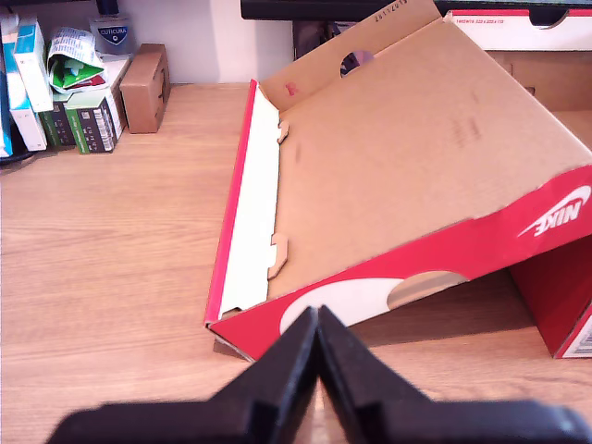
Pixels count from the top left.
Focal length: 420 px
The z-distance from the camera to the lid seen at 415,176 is 273 millimeters.
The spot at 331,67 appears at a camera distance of 468 millimeters.
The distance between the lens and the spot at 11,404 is 222 millimeters.
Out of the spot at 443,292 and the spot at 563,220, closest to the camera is the spot at 563,220.
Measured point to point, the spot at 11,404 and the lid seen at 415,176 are 266 millimeters apart.
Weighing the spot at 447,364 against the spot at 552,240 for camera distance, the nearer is the spot at 552,240.
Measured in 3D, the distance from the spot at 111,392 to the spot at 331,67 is 385 millimeters.
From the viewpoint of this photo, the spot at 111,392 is 229 millimeters away.
